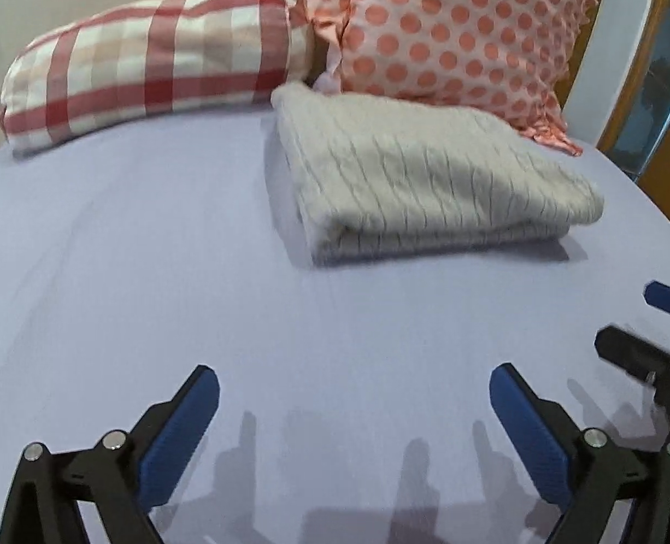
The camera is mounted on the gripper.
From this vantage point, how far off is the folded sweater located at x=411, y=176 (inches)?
8 in
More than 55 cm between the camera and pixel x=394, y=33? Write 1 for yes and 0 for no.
0
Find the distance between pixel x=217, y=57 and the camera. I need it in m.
0.30 m
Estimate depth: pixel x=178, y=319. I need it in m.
0.17 m
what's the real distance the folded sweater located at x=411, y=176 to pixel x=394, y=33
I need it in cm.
27 cm
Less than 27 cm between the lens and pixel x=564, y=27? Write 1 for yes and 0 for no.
0
